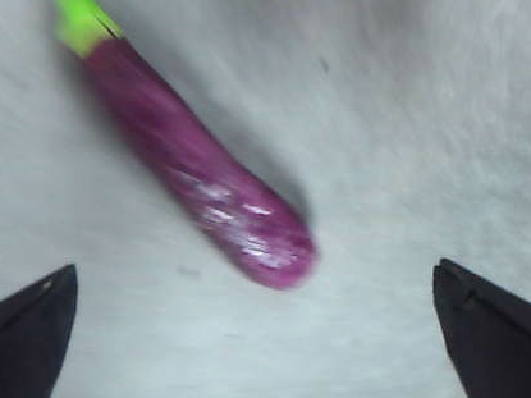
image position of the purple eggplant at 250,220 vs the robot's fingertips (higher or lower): higher
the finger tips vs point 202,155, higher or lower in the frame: lower
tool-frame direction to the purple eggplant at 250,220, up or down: down
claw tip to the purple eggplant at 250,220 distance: 4.5 inches
